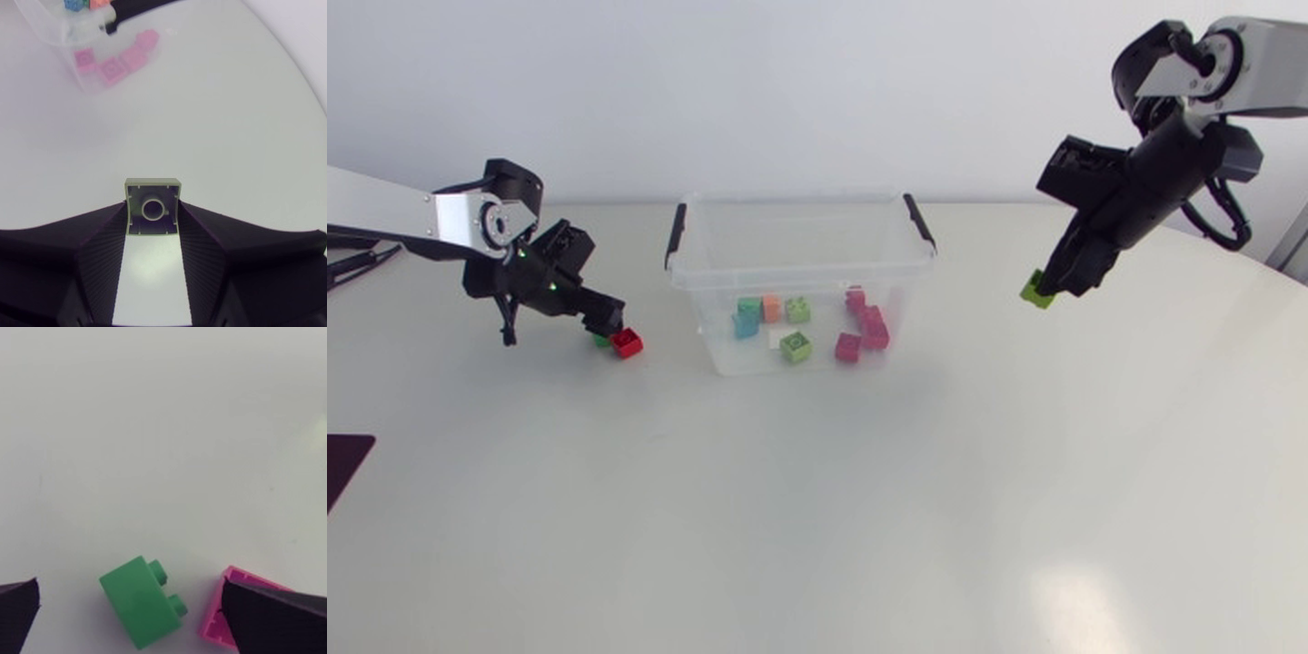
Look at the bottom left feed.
width check, the green brick @ (143, 602) vs 2 in: is it wider
Reply YES or NO.
Answer:
NO.
If you measured the green brick @ (143, 602) with a tape, what would you get along its longest side? Tell me briefly.
Answer:
The length of the green brick @ (143, 602) is about 1.3 in.
depth from camera for the green brick @ (143, 602)
Tell me briefly.
Answer:
Along the camera's viewing axis, the green brick @ (143, 602) is 4.6 in out.
